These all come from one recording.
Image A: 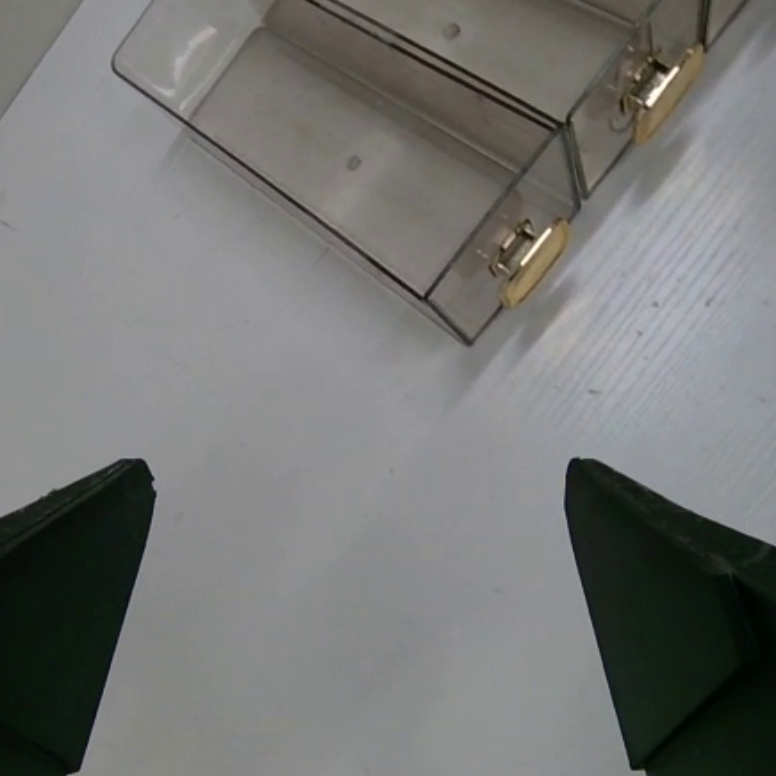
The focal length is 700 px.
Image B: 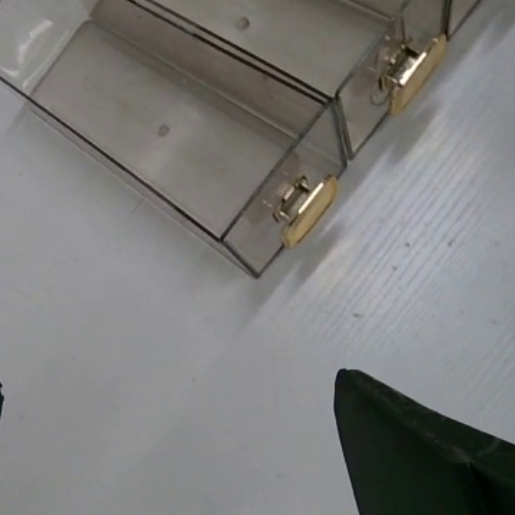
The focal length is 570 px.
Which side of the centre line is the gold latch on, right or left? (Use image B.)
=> right
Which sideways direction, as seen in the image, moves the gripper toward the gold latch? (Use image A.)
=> right
